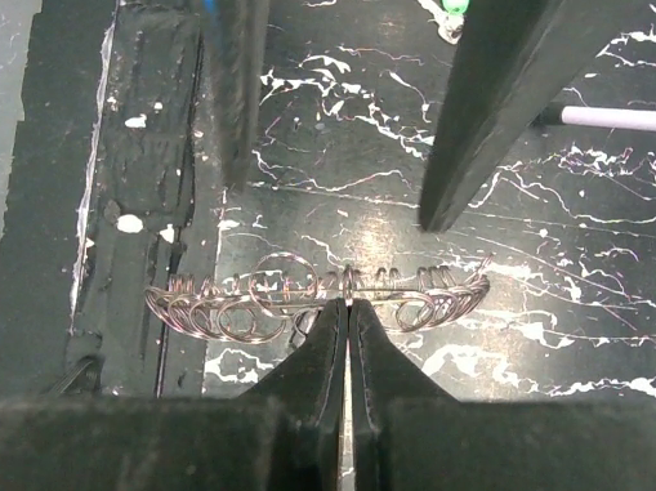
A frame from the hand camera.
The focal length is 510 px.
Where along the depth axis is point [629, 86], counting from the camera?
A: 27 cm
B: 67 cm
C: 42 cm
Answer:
C
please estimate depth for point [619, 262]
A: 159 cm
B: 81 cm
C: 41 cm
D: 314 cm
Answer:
C
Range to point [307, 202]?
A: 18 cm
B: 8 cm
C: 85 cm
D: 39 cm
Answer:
D
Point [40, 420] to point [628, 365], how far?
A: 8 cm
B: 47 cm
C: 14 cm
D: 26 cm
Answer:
B
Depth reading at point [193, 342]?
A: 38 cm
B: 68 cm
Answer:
A
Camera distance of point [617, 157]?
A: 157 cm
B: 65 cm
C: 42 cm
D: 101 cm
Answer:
C
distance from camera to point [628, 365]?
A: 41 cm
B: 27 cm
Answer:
A
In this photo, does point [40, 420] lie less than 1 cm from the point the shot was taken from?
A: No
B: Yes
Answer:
A
